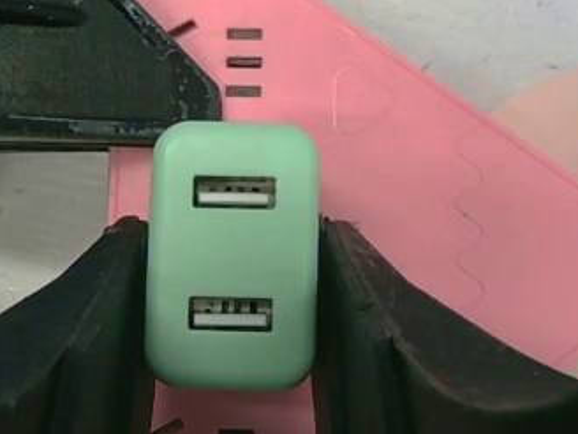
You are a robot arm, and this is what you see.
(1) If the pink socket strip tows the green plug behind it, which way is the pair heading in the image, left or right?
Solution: right
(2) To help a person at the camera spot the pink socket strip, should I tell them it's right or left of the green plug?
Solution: right
